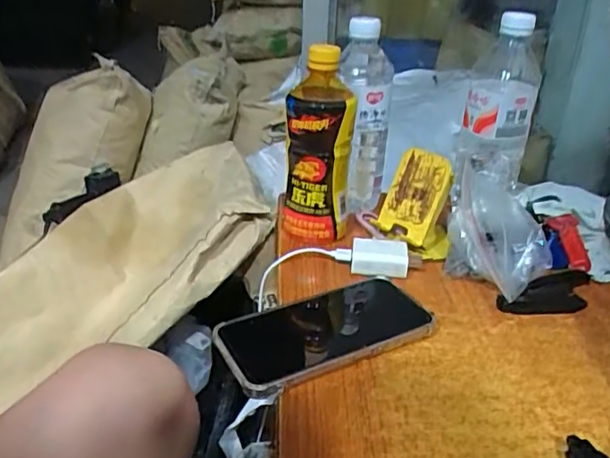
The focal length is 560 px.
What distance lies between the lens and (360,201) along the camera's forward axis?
2.185ft

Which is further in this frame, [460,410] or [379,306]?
[379,306]

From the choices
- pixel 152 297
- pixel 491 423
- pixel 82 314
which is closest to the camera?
pixel 491 423

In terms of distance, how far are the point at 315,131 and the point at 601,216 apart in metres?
0.30

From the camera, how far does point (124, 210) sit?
82.4 cm

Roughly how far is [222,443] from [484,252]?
0.39 metres

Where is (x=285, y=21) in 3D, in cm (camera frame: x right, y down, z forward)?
(-6.9, -72.5, 194.3)

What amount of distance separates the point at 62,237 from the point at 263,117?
2.387ft

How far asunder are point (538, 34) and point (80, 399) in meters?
1.41

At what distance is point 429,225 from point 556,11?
107.6cm

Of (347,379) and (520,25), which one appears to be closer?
(347,379)

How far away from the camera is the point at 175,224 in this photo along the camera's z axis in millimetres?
804

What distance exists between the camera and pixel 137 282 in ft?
2.56

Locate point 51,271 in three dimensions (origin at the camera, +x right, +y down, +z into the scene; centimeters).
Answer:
(-34.3, 5.7, 75.4)

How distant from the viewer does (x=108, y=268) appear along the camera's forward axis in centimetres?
78.1

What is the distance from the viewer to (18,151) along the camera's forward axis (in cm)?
224.9

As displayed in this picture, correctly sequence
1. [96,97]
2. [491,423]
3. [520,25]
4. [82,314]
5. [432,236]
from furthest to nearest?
[96,97] > [82,314] > [432,236] > [520,25] > [491,423]

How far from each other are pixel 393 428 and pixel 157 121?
122.9 centimetres

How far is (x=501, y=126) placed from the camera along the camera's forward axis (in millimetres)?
554

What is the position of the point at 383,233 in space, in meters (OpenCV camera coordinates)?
(0.083, 0.004, 0.587)

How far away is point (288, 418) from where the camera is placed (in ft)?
1.23

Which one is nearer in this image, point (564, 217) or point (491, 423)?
point (491, 423)

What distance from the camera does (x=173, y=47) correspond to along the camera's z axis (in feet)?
7.19
